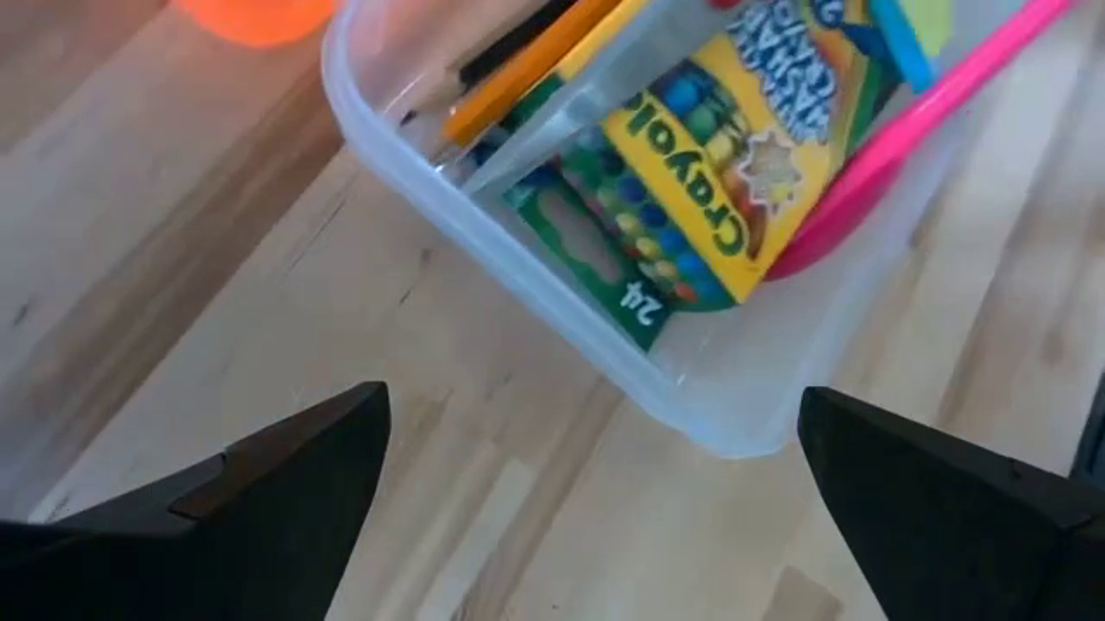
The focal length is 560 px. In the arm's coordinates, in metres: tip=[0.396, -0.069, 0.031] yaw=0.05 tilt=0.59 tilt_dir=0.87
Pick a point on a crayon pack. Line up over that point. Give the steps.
Crayon pack: pixel (717, 164)
Spot straight below the gripper: (528, 398)
Offset right in the image ≈ 0.036 m
Offset up in the image ≈ 0.057 m
Image right, in the arm's axes = (cos(yaw), sin(yaw)) = (cos(0.05), sin(0.05)) = (0.999, 0.050)
Image up, in the arm's axes = (-sin(yaw), cos(yaw)) = (-0.050, 0.999)
Move = offset right × image right + offset up × image up = 0.036 × (0.999, 0.050) + 0.057 × (-0.050, 0.999) = (0.033, 0.059) m
Target = tip + move = (0.396, -0.069) + (0.033, 0.059) = (0.429, -0.010) m
Distance to move = √(0.033² + 0.059²) = 0.068 m
Lined up before the move (within 0.02 m)? 0.068 ≥ 0.02, so no
